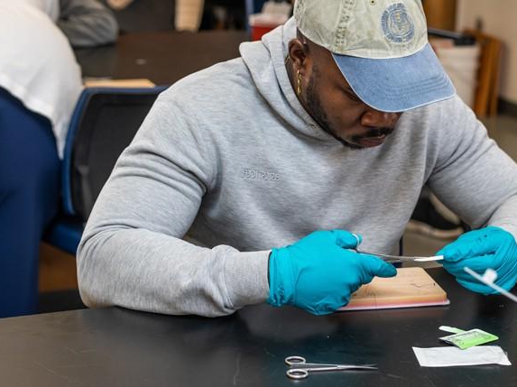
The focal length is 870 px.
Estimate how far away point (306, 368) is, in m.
1.131
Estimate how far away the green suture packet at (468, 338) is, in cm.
122.4
